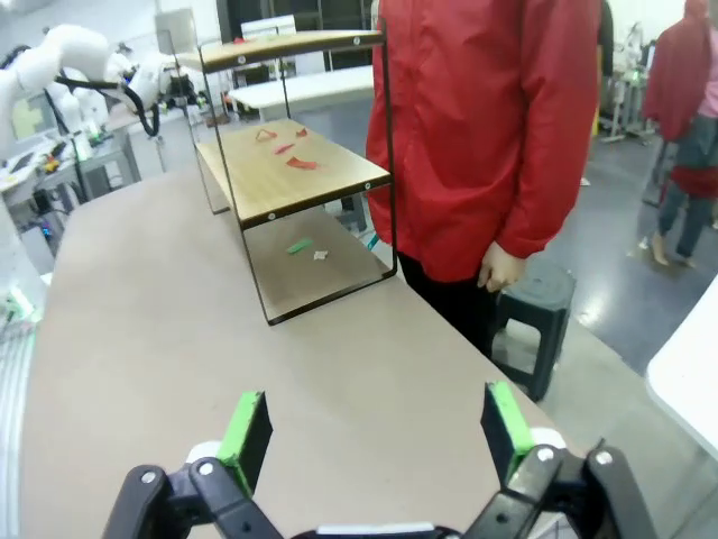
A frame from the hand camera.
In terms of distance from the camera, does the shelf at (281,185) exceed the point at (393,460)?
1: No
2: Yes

2

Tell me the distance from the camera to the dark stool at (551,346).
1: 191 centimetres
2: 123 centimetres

2

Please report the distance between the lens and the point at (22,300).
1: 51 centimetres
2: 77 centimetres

2

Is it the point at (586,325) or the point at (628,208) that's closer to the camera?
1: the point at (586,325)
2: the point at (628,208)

1

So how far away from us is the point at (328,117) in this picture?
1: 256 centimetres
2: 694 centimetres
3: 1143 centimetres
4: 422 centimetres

4

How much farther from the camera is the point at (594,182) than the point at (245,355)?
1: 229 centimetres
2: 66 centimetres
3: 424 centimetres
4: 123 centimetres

1

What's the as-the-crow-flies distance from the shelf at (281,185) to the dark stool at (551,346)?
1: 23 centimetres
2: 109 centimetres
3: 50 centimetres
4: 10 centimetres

2

